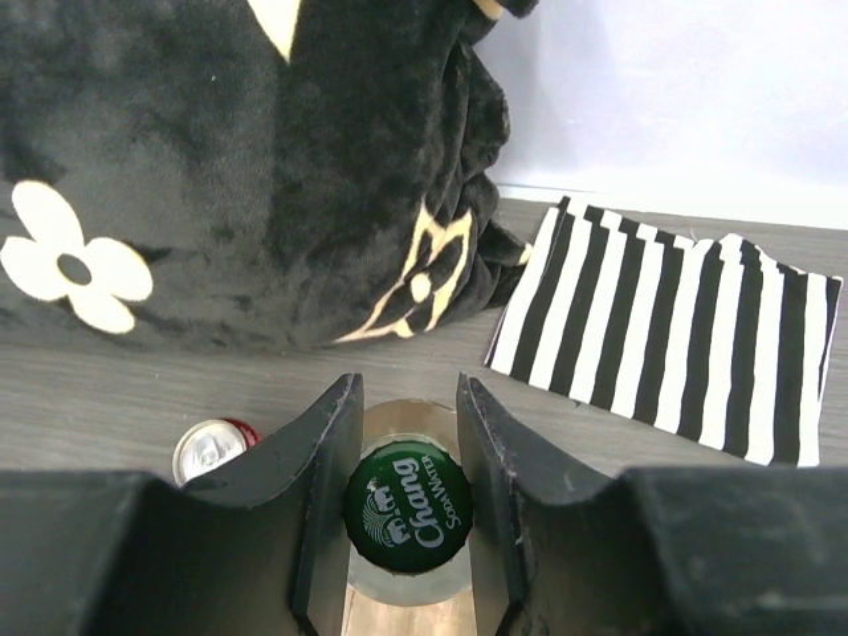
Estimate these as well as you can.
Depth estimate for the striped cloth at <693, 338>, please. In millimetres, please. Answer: 486 millimetres
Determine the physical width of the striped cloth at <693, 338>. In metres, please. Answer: 0.283 metres
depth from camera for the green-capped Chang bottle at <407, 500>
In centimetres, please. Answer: 10.5 centimetres
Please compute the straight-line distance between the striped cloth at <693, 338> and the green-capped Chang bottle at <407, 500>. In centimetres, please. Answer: 46.2 centimetres
